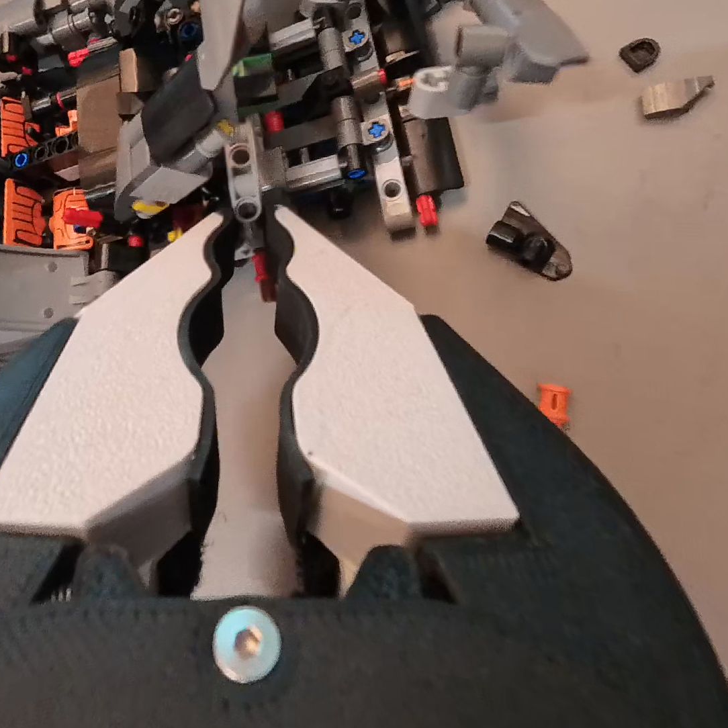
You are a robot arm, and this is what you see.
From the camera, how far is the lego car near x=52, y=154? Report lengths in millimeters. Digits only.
148

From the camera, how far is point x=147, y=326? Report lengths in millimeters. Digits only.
87

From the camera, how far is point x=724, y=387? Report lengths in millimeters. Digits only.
149

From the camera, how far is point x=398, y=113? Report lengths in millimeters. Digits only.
157

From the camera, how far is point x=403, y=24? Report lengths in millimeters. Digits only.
154

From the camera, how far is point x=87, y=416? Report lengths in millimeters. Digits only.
72

